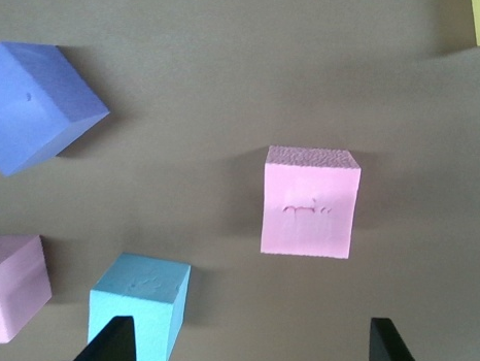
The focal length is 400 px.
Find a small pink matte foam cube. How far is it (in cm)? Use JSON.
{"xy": [311, 184], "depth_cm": 25.6}
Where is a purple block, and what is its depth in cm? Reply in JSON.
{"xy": [23, 104], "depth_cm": 24.2}
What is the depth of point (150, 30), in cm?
28.5
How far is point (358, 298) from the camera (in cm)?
35.0
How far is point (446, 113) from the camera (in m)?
0.302
